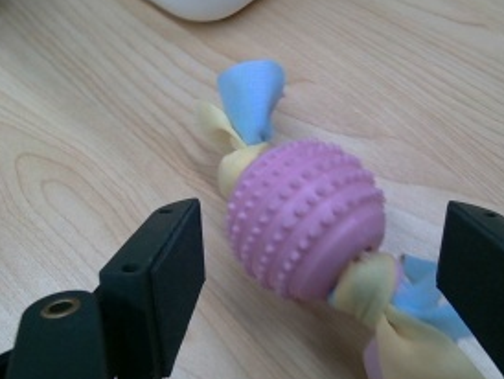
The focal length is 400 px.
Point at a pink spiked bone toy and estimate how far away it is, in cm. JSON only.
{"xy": [306, 219], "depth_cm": 12.0}
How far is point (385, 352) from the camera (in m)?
0.126
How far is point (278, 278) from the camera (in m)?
0.129
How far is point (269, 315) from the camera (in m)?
0.163
